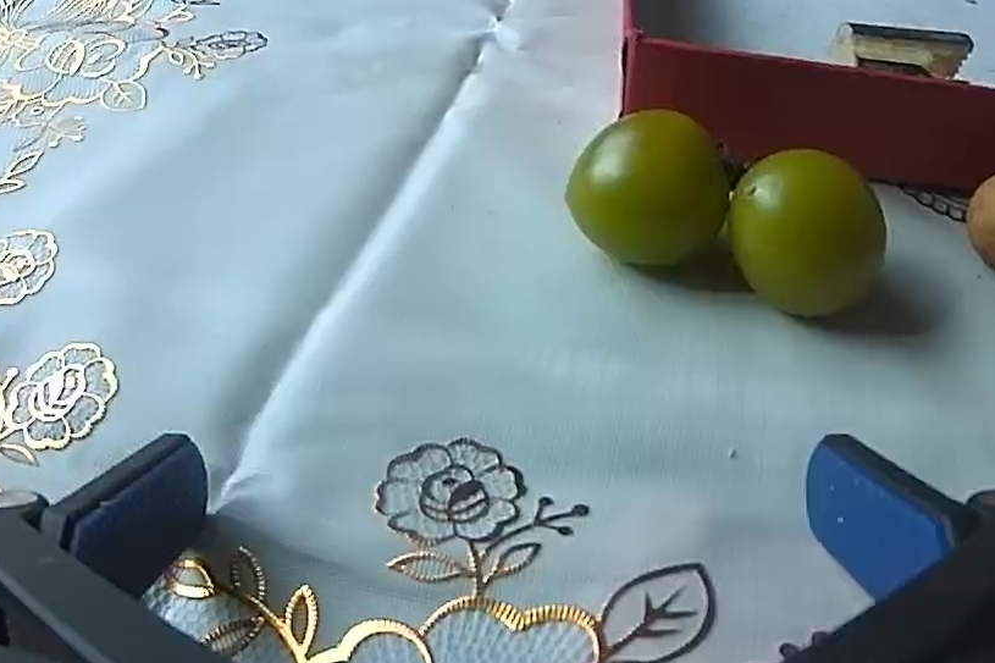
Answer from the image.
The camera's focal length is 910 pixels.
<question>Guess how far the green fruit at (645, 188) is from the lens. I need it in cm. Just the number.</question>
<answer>18.6</answer>
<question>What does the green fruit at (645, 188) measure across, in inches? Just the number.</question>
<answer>1.3</answer>
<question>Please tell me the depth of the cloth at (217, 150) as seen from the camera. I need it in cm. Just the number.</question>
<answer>23.8</answer>
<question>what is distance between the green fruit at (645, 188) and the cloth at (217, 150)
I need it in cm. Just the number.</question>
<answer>12.0</answer>
